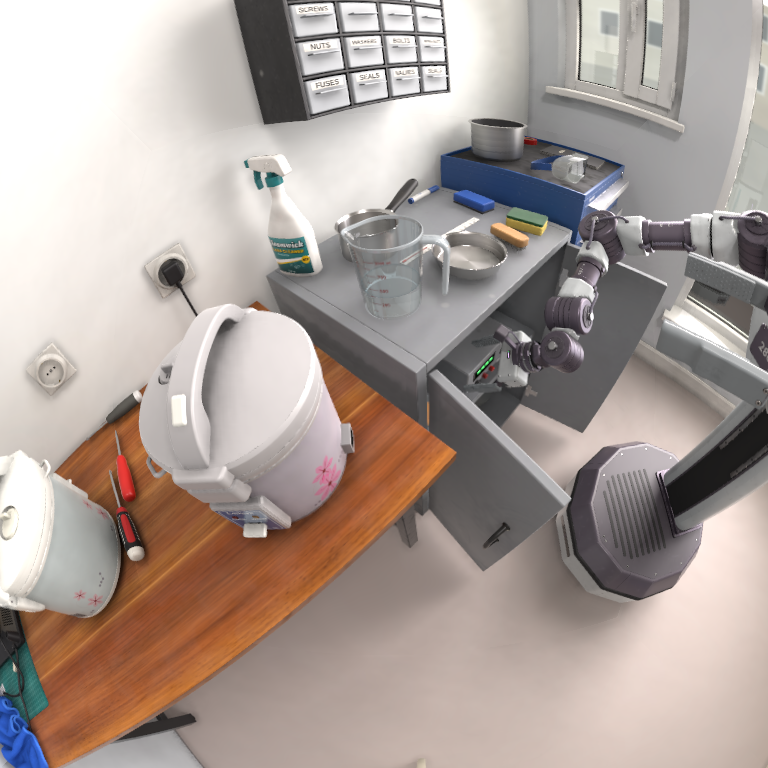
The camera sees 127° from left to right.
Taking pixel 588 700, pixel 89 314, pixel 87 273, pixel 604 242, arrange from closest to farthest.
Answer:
pixel 87 273
pixel 89 314
pixel 604 242
pixel 588 700

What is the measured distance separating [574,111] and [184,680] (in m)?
1.924

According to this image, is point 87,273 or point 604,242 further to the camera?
point 604,242

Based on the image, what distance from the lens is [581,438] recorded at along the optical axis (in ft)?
4.035

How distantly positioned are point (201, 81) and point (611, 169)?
1204mm

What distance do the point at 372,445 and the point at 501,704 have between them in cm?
100.3

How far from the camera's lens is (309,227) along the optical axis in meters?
0.618

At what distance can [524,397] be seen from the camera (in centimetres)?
124.7

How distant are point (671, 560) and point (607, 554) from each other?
0.239 m

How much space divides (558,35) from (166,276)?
1.570 m

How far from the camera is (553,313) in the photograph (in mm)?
597

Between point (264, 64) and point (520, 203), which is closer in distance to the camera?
point (264, 64)

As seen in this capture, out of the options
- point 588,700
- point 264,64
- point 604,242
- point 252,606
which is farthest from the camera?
point 588,700

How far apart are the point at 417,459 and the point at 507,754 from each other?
1106 millimetres

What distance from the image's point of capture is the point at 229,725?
2.240 feet

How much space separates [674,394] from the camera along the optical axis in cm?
127.1

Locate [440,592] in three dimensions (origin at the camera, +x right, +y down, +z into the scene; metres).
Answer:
(0.183, 0.676, 0.969)

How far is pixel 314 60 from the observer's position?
0.374 meters

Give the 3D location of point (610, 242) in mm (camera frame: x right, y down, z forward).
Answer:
(471, -294, 568)

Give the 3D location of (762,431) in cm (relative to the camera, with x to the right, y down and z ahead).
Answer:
(83.3, 10.4, 42.2)

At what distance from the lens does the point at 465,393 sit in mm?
914

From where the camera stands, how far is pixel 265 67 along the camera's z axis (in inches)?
15.64

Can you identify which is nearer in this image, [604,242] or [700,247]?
[700,247]
